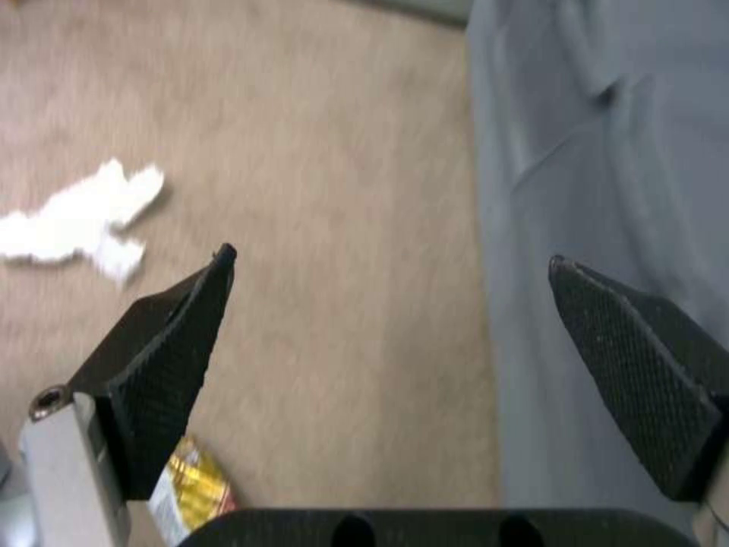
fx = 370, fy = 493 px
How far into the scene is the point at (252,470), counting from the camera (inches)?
I'd estimate 13.2 inches.
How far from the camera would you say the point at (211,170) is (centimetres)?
Looks like 50.8 centimetres.
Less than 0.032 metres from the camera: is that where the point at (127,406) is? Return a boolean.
False
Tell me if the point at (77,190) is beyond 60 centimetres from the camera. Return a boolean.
False
